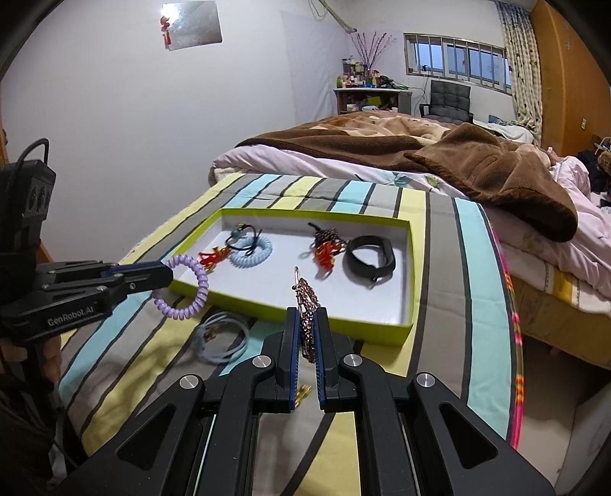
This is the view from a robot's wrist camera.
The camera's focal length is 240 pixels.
The depth at the spot at (171, 87) is 93.5 cm.
Seen from the camera, the spot at (105, 227) lies at a depth of 95.1 cm.
The spot at (441, 170) is farther from the camera than the spot at (278, 196) by 7.3 cm.
Of the spot at (450, 304) and the spot at (292, 66), the camera is farther from the spot at (292, 66).
The distance from the camera to the spot at (354, 438) is 12.9 cm.
The distance from the spot at (278, 196) to the spot at (171, 87) is 123.8 cm.
